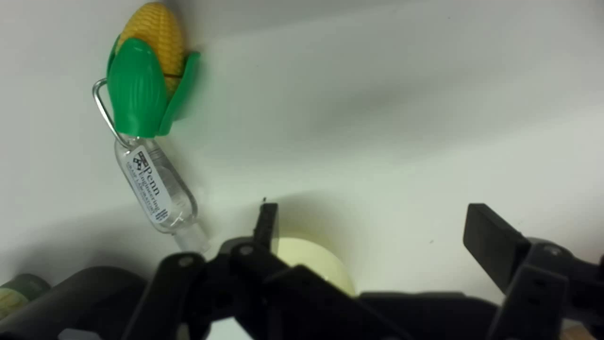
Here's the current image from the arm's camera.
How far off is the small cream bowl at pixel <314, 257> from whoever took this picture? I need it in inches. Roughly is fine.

Approx. 9 inches

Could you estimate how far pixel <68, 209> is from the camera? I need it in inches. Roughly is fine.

Approx. 11 inches

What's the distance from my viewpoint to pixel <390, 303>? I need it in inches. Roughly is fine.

Approx. 4 inches

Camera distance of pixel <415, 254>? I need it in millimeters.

Approx. 240 millimeters

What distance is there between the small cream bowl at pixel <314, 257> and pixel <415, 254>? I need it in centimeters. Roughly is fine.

Approx. 7 centimeters

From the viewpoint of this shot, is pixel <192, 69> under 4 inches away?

No

